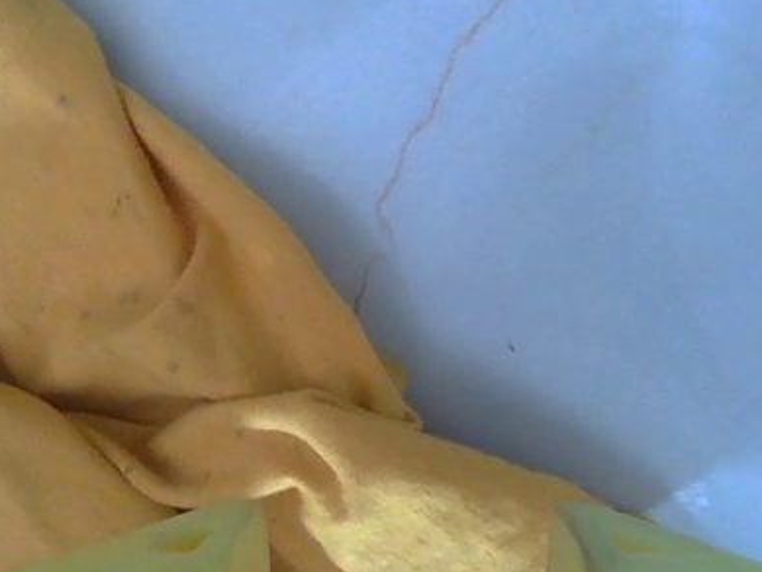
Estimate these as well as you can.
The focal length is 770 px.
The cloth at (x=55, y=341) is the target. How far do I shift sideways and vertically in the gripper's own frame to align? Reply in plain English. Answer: The alignment correction needed for the cloth at (x=55, y=341) in the end effector's frame is 0.095 meters to the left and 0.040 meters down.
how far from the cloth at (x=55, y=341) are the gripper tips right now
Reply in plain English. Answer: The cloth at (x=55, y=341) sits 0.148 meters from the gripper's fingertips.
